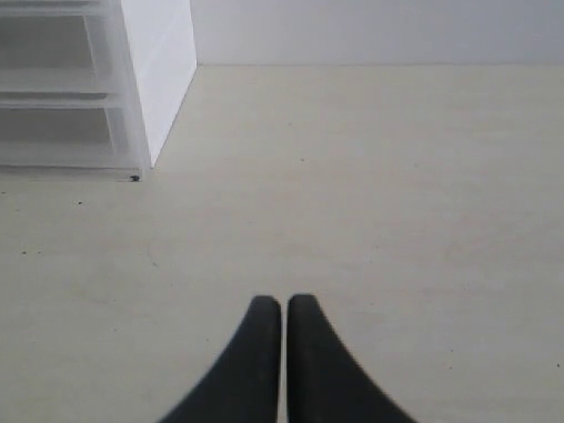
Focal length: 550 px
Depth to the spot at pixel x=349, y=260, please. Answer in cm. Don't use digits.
Thirty-nine centimetres.

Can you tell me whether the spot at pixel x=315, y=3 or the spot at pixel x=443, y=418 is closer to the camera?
The spot at pixel x=443, y=418.

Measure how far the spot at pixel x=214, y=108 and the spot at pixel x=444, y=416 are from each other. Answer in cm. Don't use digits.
Thirty-nine centimetres.

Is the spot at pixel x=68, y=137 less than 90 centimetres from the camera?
Yes.

